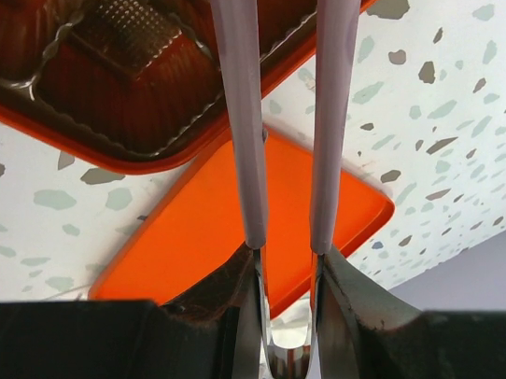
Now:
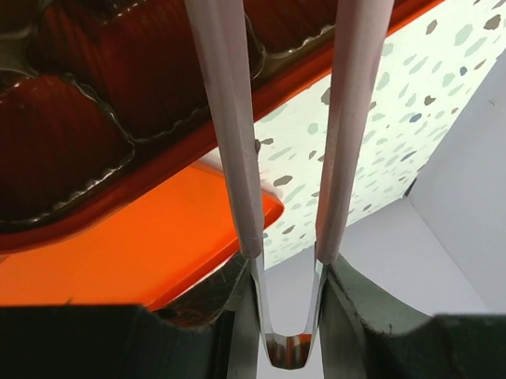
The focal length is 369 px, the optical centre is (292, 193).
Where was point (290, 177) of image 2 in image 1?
[398, 173]
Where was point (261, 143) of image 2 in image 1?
[360, 128]
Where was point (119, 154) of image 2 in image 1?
[216, 90]
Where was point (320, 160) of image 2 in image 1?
[429, 152]
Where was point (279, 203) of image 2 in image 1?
[390, 204]
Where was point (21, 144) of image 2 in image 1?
[149, 101]
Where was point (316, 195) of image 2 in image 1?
[431, 198]
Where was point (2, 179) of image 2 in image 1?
[134, 121]
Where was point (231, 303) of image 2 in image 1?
on the gripper
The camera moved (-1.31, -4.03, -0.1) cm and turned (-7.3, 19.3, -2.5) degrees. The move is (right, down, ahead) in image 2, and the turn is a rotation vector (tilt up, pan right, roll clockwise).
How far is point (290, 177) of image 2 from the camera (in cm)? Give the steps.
Match in image 1: (398, 173)
Lens distortion: small
Corrected for the turn = (398, 173) rotated by (7.3, -19.3, 2.5) degrees = (273, 128)
Disparity in y = 128 - 177 = -49 px
Pixels from centre = 128 - 193 = -65 px
Depth = (focal length * move down - pixels from centre * move ahead) / disparity = (369 * (-4.03) - (-65) * (-0.1)) / (-49) = (-1487.07 - 6.5) / (-49) = -1493.57 / (-49) = 30.5 cm
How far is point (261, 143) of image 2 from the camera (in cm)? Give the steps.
Match in image 1: (360, 128)
Lens distortion: small
Corrected for the turn = (360, 128) rotated by (7.3, -19.3, 2.5) degrees = (238, 79)
Disparity in y = 79 - 143 = -64 px
Pixels from centre = 79 - 193 = -114 px
Depth = (focal length * move down - pixels from centre * move ahead) / disparity = (369 * (-4.03) - (-114) * (-0.1)) / (-64) = (-1487.07 - 11.4) / (-64) = -1498.47 / (-64) = 23.4 cm
